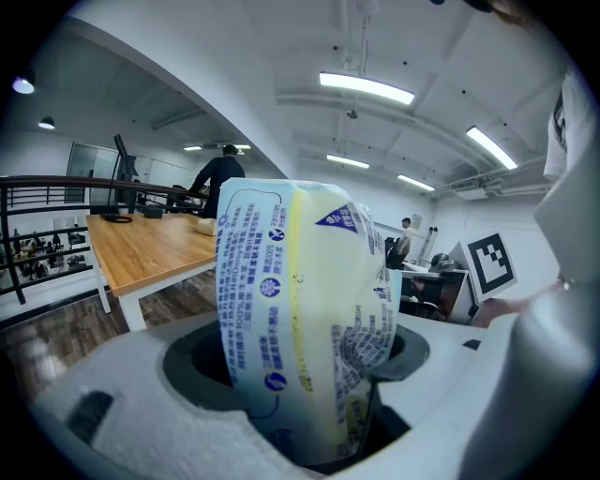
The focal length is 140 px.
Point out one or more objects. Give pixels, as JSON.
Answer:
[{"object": "white ceiling", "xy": [235, 55]}]

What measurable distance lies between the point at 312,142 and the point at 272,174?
2113 millimetres

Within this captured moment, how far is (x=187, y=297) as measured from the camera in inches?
45.52

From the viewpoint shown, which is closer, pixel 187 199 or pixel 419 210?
pixel 187 199

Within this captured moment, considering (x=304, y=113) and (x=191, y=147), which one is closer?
(x=304, y=113)

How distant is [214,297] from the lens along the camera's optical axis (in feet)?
4.301

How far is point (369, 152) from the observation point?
3.533m

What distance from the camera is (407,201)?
450.0 centimetres

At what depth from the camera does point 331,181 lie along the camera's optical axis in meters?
4.866

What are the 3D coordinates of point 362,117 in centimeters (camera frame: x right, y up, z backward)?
(136.9, 268.0, -238.9)

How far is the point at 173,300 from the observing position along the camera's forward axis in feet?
3.444

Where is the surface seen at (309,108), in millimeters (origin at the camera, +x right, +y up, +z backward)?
(223, 2949, -2499)

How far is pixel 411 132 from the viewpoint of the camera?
2183mm

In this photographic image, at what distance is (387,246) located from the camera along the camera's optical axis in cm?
449.5

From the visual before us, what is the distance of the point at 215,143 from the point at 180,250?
5932mm

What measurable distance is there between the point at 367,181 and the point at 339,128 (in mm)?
2387

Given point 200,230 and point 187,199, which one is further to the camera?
point 187,199

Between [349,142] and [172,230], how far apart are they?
4463 mm
